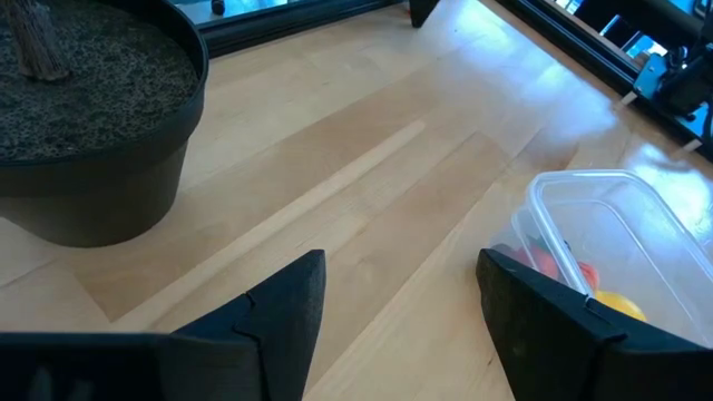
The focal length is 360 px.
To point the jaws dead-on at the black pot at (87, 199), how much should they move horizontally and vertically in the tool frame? That's 12.3cm to the left and 0.7cm up.
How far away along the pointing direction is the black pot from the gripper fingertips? Close to 4.3cm.
